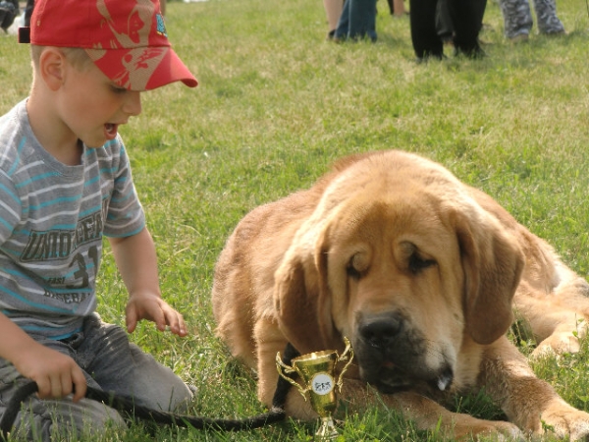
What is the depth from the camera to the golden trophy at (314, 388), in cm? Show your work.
Edge pixels: (325, 350), (325, 441)
True size across the line of sight: about 35.4 cm
Size in the image = 441 - 350 = 91 px
Focal length: about 860 px
Distance from the camera = focal length * true size / size in the image = 860 * 35.4 / 91 = 334.5 cm
